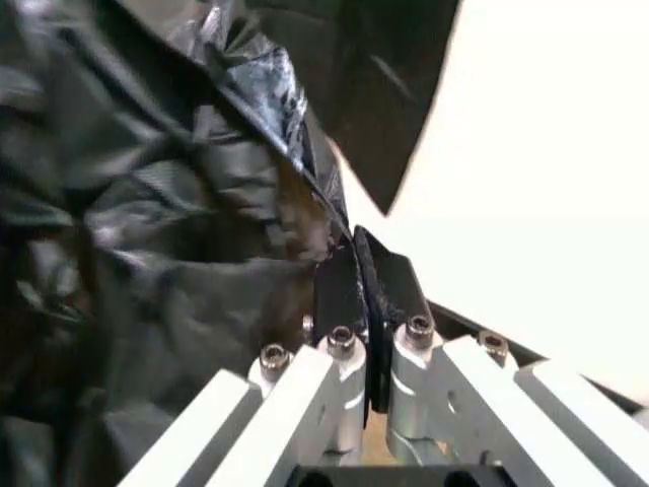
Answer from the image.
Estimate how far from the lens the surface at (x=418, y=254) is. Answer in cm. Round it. About 47 cm.
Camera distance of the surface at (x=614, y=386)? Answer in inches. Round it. The depth is 18 in.
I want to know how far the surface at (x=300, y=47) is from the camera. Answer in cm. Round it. Approximately 36 cm.
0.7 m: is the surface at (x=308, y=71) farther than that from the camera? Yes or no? no
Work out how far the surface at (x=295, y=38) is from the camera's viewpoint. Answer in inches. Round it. It's roughly 14 in from the lens.
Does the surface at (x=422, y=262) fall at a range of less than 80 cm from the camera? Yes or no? yes
